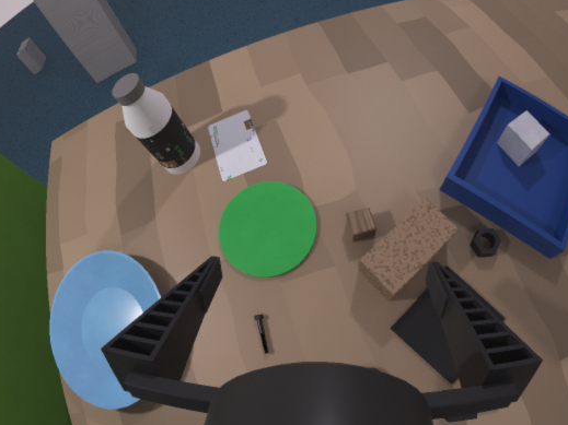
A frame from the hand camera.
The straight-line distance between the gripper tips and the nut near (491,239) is 22 cm.
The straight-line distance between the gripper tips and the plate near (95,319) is 31 cm.
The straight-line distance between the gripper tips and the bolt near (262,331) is 17 cm.
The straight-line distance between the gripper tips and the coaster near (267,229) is 19 cm.
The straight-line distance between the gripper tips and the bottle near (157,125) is 24 cm.
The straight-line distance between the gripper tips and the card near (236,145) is 27 cm.
